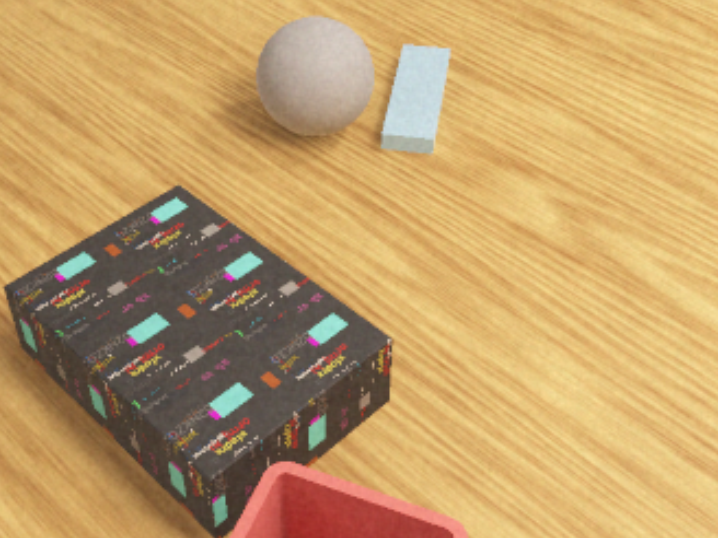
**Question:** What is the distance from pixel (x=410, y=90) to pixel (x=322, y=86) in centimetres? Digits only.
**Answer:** 7.9

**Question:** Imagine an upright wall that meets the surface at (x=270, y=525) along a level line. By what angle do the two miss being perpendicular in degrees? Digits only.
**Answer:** 90

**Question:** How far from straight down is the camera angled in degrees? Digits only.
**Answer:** 45

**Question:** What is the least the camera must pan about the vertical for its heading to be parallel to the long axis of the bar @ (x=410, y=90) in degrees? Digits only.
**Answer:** 8

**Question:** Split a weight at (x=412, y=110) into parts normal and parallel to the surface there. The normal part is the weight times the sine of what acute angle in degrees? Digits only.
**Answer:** 90

